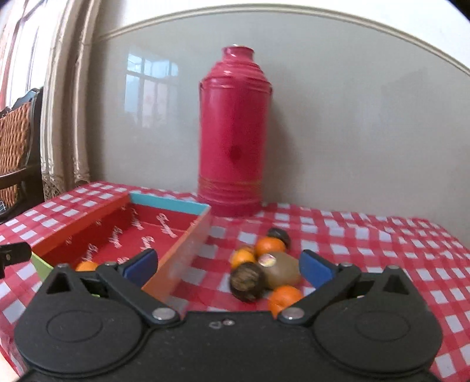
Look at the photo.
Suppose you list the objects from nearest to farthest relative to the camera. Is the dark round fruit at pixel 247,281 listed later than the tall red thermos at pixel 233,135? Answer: no
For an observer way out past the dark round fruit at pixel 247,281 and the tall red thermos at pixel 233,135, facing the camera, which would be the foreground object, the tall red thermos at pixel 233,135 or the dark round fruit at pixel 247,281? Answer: the tall red thermos
